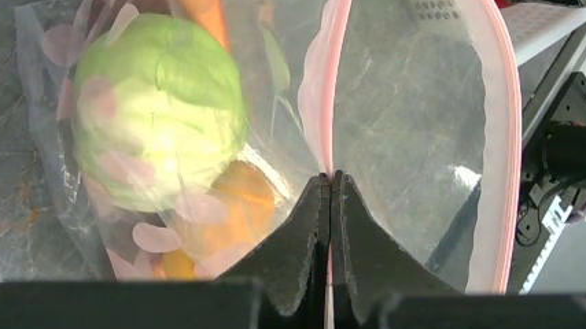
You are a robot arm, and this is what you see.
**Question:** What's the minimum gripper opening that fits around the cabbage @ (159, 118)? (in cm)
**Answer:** 7.8 cm

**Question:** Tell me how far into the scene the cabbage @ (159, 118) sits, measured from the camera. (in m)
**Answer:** 0.244 m

